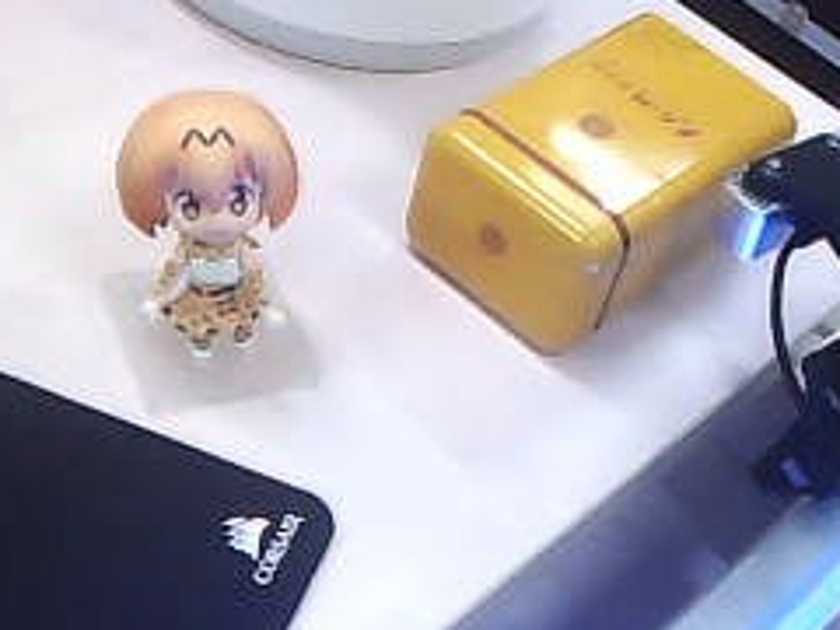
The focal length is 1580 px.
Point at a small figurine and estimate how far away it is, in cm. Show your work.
Position in the image: (204, 166)
Opposite edges: (186, 92), (250, 340)
Span in the image = √((250 - 186)² + (340 - 92)²) = 256 px
True span ≈ 8.4 cm
Depth = focal length · true span / span in the image = 1580 · 8.4 / 256 = 51.8 cm
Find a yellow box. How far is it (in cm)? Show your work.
Position in the image: (565, 190)
Opposite edges: (506, 93), (680, 250)
Span in the image = √((680 - 506)² + (250 - 93)²) = 234 px
True span ≈ 8.7 cm
Depth = focal length · true span / span in the image = 1580 · 8.7 / 234 = 58.7 cm
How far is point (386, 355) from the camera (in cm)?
56.6
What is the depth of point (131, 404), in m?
0.526
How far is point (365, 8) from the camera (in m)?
0.644
